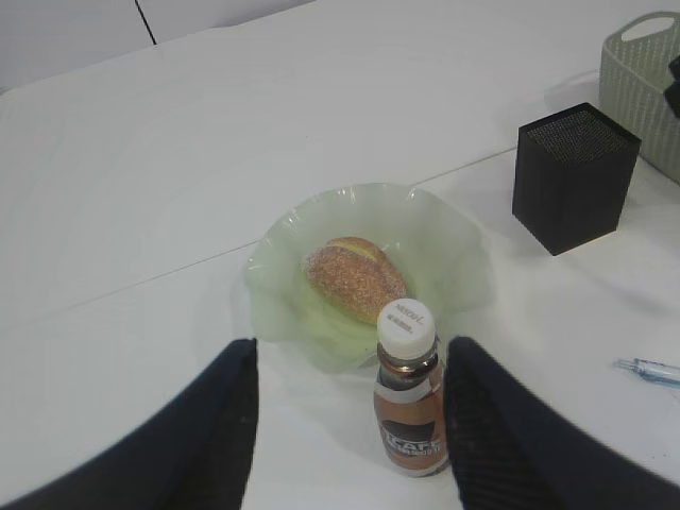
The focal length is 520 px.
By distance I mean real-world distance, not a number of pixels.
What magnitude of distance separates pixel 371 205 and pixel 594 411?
0.882 feet

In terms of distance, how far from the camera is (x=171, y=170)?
27.97 inches

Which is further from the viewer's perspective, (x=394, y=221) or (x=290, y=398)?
(x=394, y=221)

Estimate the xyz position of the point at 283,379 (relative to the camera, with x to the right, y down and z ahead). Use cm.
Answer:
(-5.1, 12.5, 46.3)

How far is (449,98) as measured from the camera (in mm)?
716

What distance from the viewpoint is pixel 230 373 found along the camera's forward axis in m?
0.098

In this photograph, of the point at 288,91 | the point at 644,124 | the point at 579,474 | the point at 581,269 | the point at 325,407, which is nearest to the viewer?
the point at 579,474

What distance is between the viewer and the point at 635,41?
60.4 cm

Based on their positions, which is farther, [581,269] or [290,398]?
[581,269]

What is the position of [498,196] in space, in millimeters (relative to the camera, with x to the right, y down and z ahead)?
(172, -46, 574)

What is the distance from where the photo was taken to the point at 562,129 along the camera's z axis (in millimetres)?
468

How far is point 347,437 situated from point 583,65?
1.930 ft

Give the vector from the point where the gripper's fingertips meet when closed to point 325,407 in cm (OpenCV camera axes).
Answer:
(-1.5, 11.0, 31.7)

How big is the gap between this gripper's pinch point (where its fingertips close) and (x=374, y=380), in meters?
0.339

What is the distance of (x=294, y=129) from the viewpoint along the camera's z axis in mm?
730

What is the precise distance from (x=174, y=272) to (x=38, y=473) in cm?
22.1

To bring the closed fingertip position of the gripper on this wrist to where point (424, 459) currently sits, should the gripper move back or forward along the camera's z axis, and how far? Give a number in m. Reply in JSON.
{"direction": "forward", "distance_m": 0.238}

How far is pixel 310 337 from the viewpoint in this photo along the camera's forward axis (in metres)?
0.474

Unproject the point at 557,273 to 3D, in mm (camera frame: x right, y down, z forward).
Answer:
(201, 33, 490)

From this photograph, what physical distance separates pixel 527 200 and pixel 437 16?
50.1cm

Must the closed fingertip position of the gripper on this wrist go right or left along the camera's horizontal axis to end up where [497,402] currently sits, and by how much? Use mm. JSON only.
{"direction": "right", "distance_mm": 24}

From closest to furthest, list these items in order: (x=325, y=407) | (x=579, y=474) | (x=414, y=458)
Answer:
(x=579, y=474)
(x=414, y=458)
(x=325, y=407)

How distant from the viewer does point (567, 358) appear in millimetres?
431

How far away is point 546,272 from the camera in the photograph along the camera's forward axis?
0.493m

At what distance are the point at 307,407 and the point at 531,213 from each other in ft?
0.921

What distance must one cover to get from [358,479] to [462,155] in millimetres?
390
